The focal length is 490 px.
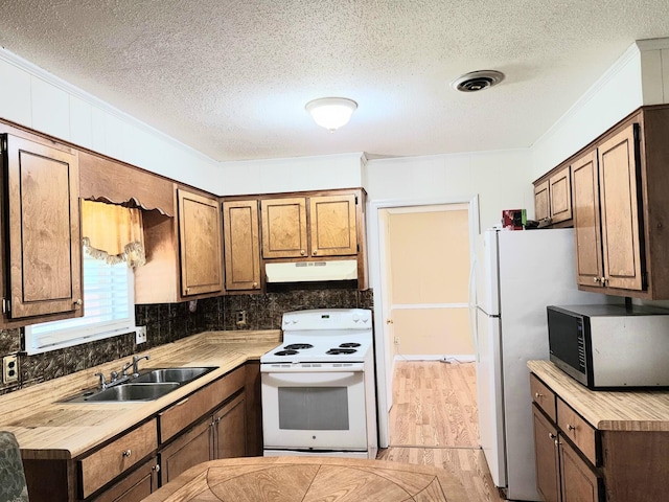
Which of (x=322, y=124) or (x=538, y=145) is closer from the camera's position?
(x=322, y=124)

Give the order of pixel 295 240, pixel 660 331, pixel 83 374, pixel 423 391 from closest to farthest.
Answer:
pixel 660 331 < pixel 83 374 < pixel 295 240 < pixel 423 391

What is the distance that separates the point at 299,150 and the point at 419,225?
373 centimetres

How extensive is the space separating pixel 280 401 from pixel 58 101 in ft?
7.32

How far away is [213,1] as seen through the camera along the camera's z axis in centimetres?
160

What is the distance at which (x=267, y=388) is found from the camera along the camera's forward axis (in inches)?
133

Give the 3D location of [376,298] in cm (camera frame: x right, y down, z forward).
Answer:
(35, 39, 401)

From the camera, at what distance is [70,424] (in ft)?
6.65

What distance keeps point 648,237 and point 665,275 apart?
163mm

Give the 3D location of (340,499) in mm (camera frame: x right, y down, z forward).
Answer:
(16, 699, 1382)

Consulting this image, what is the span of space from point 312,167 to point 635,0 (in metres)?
2.50

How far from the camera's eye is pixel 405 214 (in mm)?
7027

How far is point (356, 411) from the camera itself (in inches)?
129

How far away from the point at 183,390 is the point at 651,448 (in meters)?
2.13

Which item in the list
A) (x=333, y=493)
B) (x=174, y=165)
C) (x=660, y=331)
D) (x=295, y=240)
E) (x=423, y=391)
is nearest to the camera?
(x=333, y=493)

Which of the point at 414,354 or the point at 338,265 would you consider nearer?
the point at 338,265

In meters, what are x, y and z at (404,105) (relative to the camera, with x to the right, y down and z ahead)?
(0.38, -0.80, 2.68)

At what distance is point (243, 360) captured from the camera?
3414mm

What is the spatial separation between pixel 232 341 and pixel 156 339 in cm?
81

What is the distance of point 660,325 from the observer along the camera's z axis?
220cm

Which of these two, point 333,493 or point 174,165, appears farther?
point 174,165

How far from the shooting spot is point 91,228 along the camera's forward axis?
275cm

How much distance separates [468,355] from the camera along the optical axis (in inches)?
273
